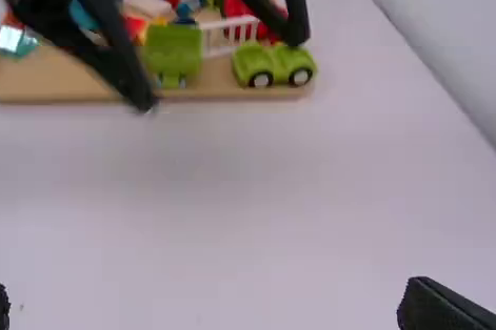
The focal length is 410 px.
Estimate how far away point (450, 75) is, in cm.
53.8
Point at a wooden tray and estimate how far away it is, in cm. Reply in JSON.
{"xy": [47, 76], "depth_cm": 47.3}
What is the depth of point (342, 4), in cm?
65.3
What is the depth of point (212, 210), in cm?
36.3
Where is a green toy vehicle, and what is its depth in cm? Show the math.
Pixel: (260, 65)
Opposite edges: (233, 65), (316, 65)
Span in pixels = 316 - 233 = 83 px
Real span ~ 9.6 cm
Depth = focal length * real span / span in pixels = 410 * 9.6 / 83 = 47.4 cm
